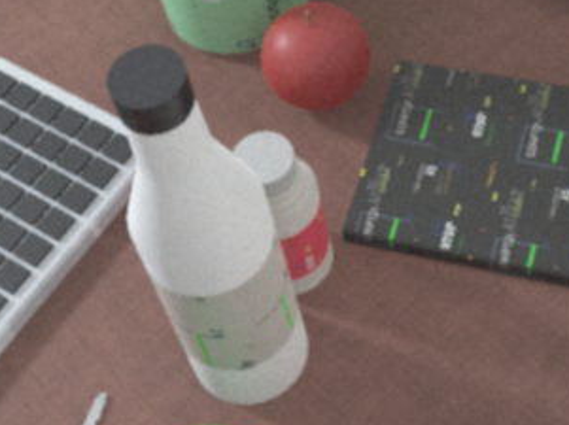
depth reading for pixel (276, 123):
0.74 m
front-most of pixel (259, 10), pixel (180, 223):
pixel (180, 223)
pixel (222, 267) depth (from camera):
0.54 m
